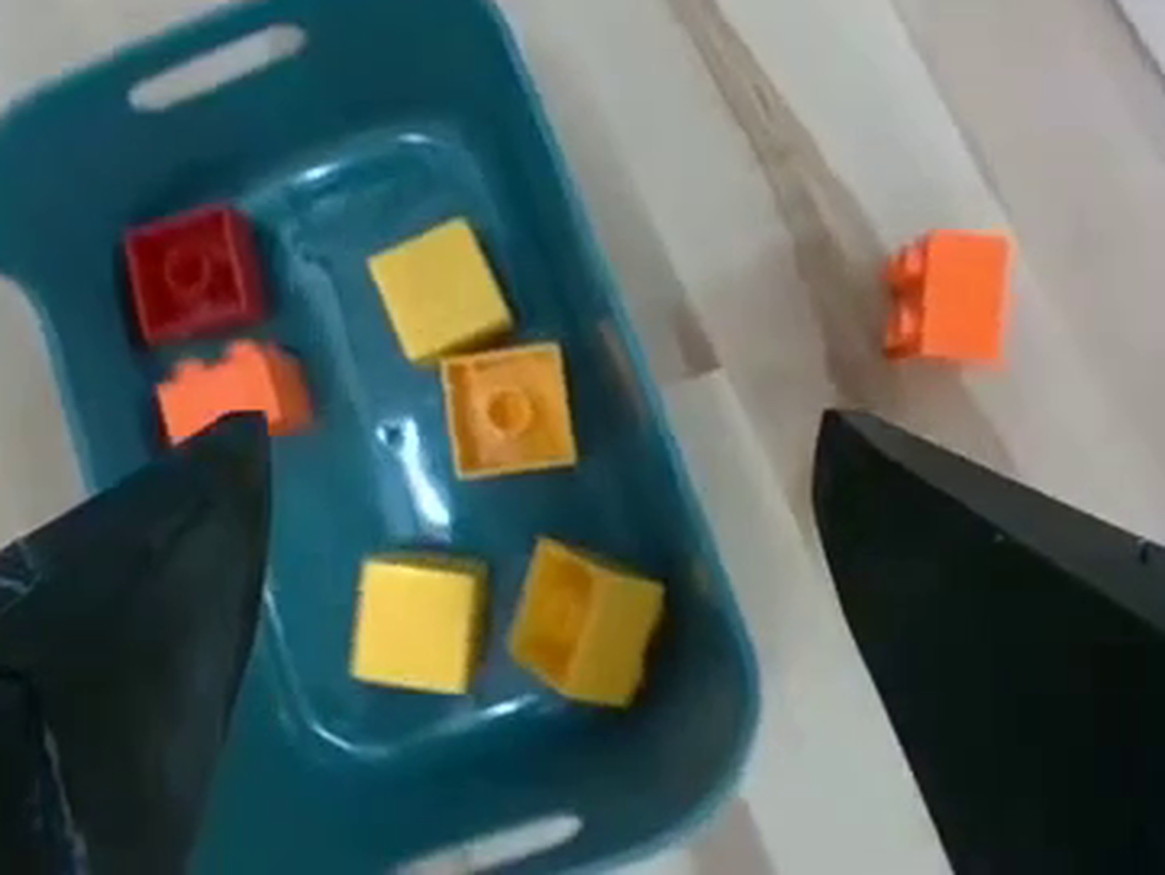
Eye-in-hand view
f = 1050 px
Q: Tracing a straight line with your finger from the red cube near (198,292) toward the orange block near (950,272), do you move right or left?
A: right
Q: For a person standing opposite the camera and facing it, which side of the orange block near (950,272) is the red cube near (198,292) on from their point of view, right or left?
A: right
